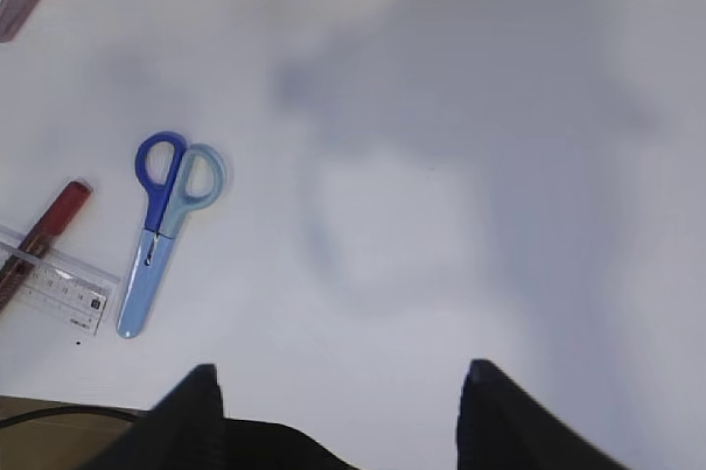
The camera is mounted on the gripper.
<question>How far into the scene is the blue scissors @ (160, 228), counting from the camera?</question>
<answer>32.4 centimeters.</answer>
<question>Sideways adjustment for the blue scissors @ (160, 228)?</question>
<answer>Left: 9.6 centimeters.</answer>
